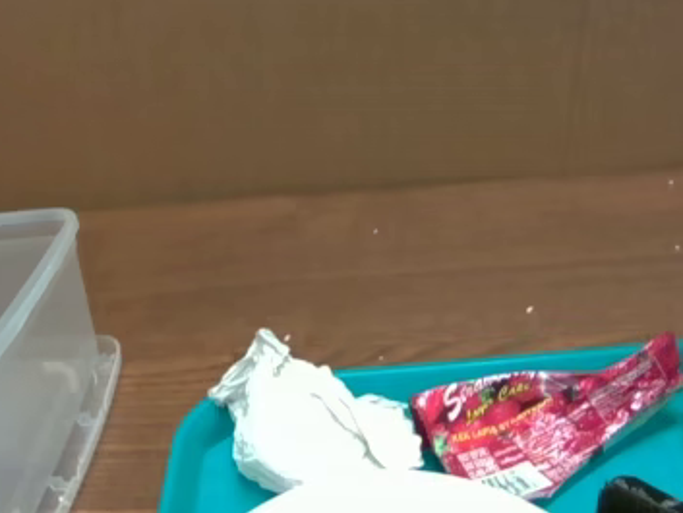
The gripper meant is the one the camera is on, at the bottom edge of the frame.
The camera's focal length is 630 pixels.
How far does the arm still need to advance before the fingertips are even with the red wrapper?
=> 0.170 m
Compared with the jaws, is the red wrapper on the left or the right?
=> Right
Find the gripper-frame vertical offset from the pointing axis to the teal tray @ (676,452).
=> 0.134 m down
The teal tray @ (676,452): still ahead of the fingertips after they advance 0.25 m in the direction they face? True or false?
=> False
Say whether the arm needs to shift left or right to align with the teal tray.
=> Right
